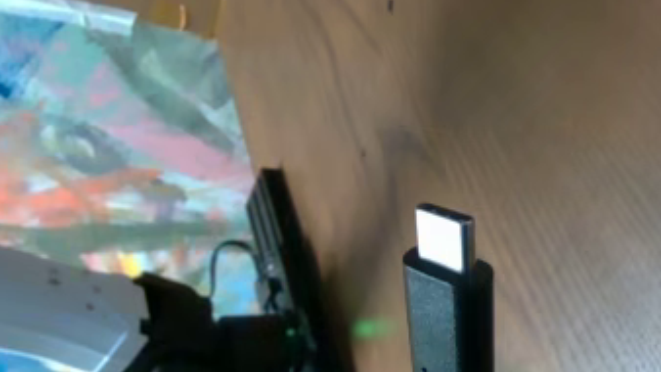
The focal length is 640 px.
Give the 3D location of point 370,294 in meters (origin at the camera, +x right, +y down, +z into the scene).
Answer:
(0.033, 0.086, 0.499)

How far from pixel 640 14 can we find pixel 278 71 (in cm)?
47.5

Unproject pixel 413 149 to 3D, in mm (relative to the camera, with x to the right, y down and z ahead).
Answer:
(62, -26, 461)

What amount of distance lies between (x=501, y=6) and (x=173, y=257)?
104.8 centimetres

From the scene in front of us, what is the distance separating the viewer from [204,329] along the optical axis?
50.8 cm

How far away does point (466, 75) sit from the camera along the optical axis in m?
0.412

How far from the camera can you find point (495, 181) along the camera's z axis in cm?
37.6

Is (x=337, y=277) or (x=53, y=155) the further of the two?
(x=53, y=155)

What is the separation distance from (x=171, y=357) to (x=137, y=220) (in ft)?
2.535

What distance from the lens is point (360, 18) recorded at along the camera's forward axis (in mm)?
552

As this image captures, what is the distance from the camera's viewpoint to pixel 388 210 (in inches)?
19.11

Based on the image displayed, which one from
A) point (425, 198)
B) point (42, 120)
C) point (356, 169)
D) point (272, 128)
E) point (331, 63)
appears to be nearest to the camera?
point (425, 198)

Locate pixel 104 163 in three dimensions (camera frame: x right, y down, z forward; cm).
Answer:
(-36.0, -3.4, 111.6)

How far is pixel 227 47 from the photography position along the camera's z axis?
889 millimetres

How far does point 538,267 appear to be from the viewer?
0.336 m

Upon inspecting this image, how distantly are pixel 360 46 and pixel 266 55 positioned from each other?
0.230 meters

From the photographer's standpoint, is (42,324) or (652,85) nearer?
(652,85)

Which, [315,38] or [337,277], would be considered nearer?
[337,277]

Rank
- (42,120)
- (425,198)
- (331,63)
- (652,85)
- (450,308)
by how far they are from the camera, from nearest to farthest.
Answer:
(450,308) → (652,85) → (425,198) → (331,63) → (42,120)

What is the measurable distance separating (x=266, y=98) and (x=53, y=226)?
62.1 centimetres

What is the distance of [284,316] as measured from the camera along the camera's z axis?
0.557 meters

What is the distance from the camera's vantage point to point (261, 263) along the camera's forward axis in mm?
633

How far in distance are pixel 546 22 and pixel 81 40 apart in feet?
2.501
